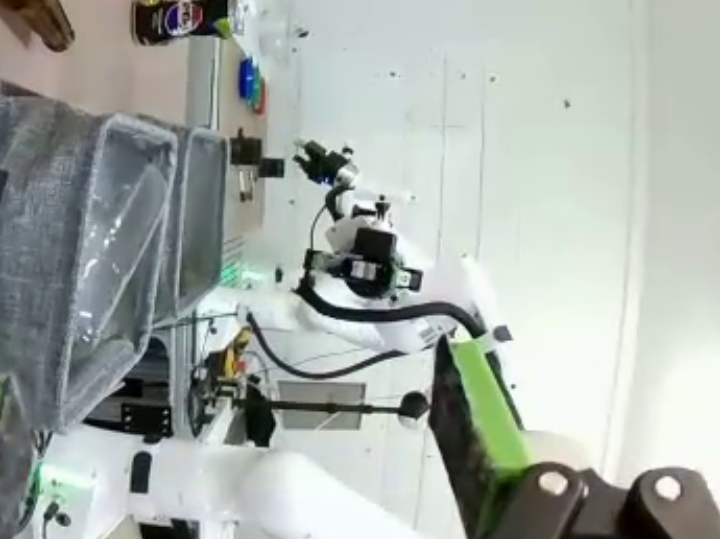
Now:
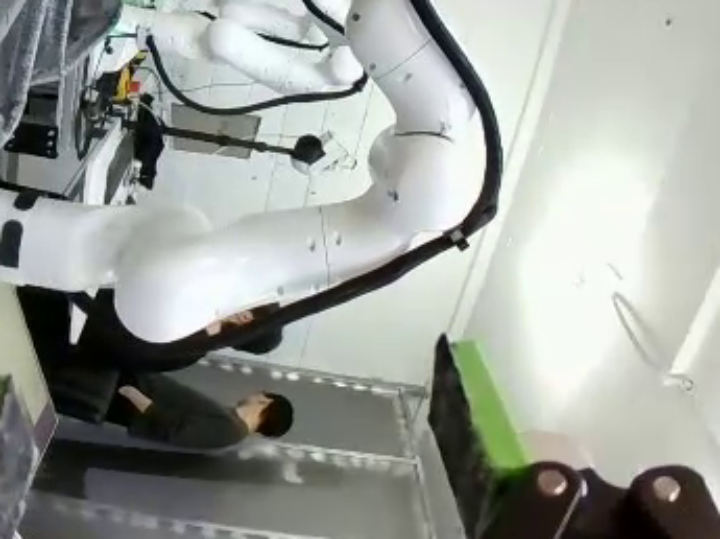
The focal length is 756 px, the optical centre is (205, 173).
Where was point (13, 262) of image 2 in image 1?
[143, 489]
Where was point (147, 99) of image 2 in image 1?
[254, 379]
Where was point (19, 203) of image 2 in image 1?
[147, 440]
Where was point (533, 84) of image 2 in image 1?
[626, 304]
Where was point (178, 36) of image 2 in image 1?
[276, 311]
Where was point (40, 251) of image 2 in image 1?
[168, 478]
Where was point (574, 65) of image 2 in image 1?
[659, 277]
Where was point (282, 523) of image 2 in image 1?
out of view
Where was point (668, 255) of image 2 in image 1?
out of view
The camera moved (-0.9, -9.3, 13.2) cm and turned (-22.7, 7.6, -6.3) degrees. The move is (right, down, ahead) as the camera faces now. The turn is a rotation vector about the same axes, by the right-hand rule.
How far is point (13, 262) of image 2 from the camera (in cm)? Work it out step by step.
In image 1: (143, 489)
Lens distortion: too large to triangulate
Depth by eye ≈ 87.4 cm
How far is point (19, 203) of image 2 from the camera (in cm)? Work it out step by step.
In image 1: (147, 440)
Lens distortion: too large to triangulate
Depth by eye ≈ 89.8 cm
